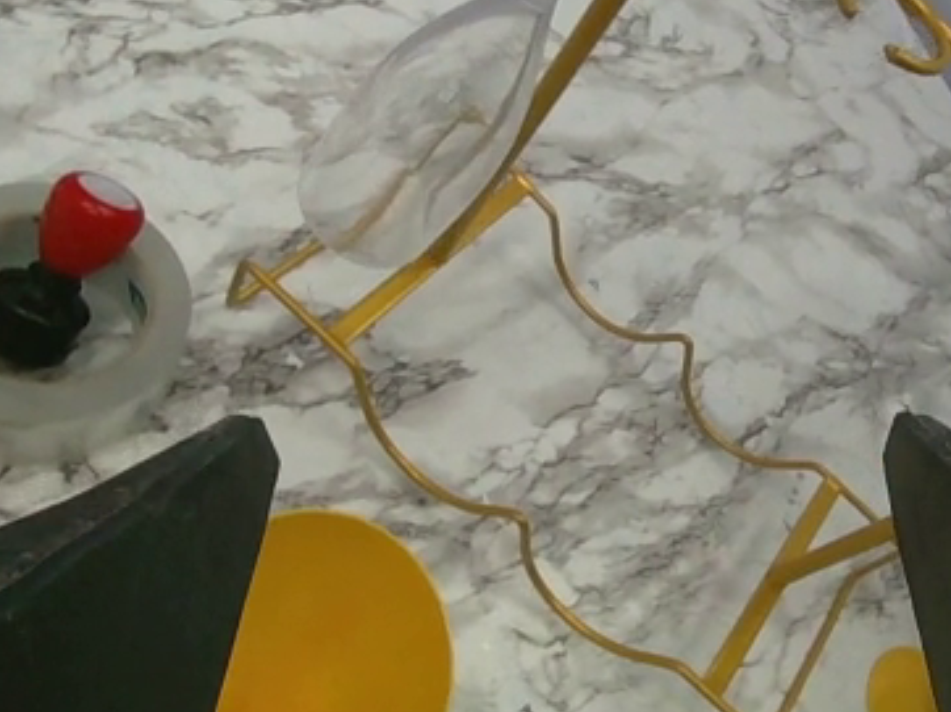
Which of the image's two halves, left or right, should you print if you want the red knob in the print?
left
From the camera's point of view, which way should the gripper move to reach the red knob, left or right?
left
